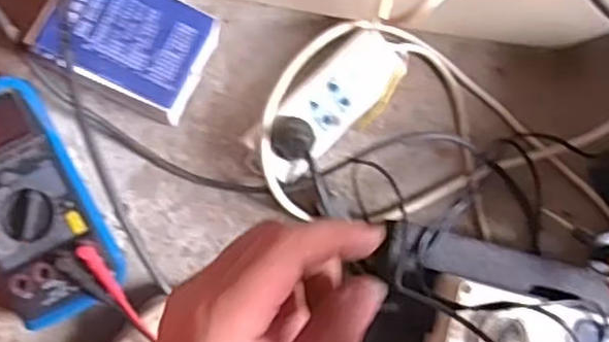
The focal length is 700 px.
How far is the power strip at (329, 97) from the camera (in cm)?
62.0
